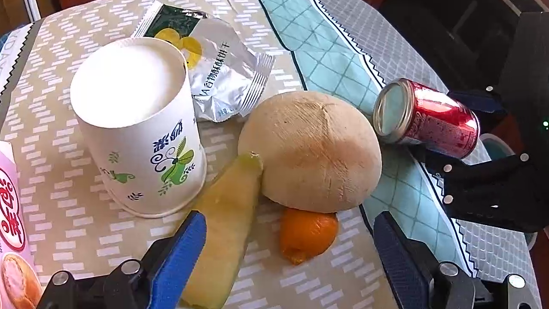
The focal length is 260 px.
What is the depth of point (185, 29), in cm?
18.6
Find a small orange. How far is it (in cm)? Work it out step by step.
Location: (306, 234)
Endpoints: (279, 234), (333, 241)
Size in pixels = √((333 − 279)² + (241 − 234)²) = 54 px
Real size ≈ 3.1 cm
Depth = focal length × real size ÷ size in pixels = 260 × 3.1 ÷ 54 = 14.9 cm
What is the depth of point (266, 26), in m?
0.255
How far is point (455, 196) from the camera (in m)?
0.152
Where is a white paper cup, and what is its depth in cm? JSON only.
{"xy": [132, 102], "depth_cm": 8.7}
